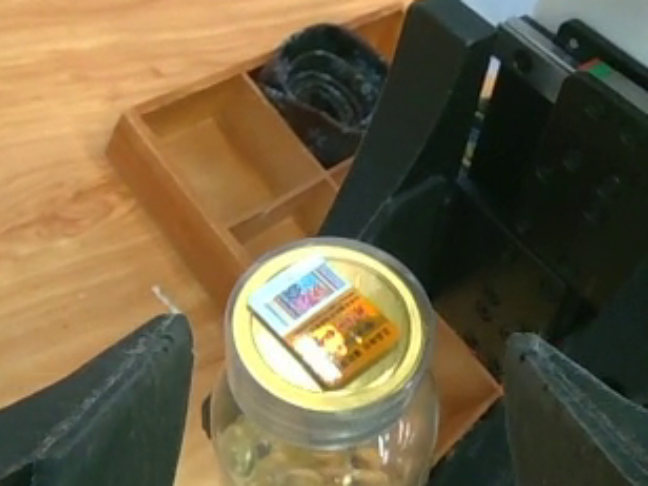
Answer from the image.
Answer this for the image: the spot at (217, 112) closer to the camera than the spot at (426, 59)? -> Nope
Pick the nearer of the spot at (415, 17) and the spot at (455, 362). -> spot at (415, 17)
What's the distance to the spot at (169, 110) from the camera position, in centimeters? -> 48.5
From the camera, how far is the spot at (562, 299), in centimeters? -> 19.8
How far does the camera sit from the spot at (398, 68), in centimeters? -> 19.2
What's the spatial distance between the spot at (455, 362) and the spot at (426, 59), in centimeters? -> 33.2
